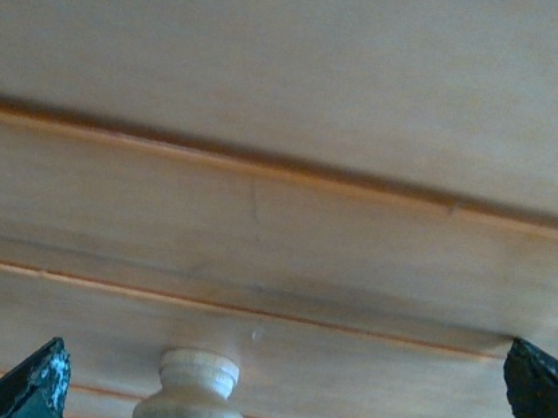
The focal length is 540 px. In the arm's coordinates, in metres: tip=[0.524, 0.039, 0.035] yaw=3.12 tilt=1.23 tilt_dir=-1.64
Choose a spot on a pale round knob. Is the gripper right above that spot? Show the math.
Pale round knob: at (189, 403)
Where the gripper would land: (277, 348)
Offset right in the image: about -0.015 m
Offset up in the image: about -0.005 m
Image right, in the arm's axes = (cos(yaw), sin(yaw)) = (cos(3.12), sin(3.12)) = (-1.000, 0.022)
Image up, in the arm's axes = (-sin(yaw), cos(yaw)) = (-0.022, -1.000)
Move = offset right * image right + offset up * image up = -0.015 * (-1.000, 0.022) + (-0.005) * (-0.022, -1.000) = (0.015, 0.005) m
Goal = tip + move = (0.524, 0.039) + (0.015, 0.005) = (0.539, 0.044) m
Length of the move = sqrt(0.015^2 + 0.005^2) = 0.016 m
Lined up (within 0.02 m)? 0.016 < 0.02, so yes
